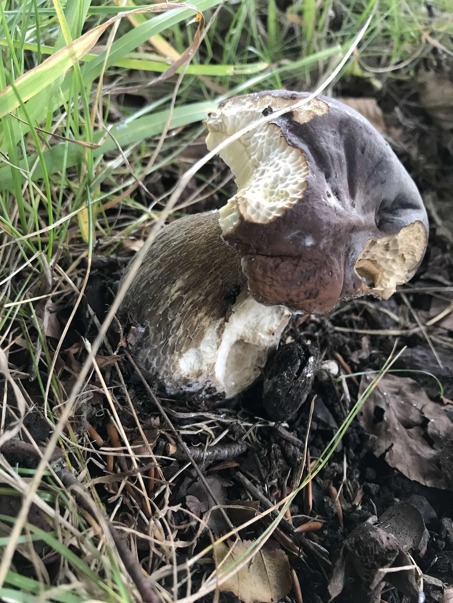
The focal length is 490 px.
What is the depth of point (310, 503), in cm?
19.1
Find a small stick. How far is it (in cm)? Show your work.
Location: (180, 441)
Edges: (127, 353), (233, 528)
Apparent size = sqrt((233 - 127)**2 + (528 - 353)**2) = 205 px
Real size ~ 7.5 cm
Distance from the camera = focal length * real size / apparent size = 490 * 7.5 / 205 = 17.9 cm
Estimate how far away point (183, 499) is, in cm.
17.7
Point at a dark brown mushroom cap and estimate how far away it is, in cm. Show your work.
Location: (328, 206)
Edges: (262, 92), (379, 296)
Apparent size = sqrt((379 - 262)**2 + (296 - 92)**2) = 235 px
Real size ~ 7.5 cm
Distance from the camera = focal length * real size / apparent size = 490 * 7.5 / 235 = 15.6 cm
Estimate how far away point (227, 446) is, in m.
0.19
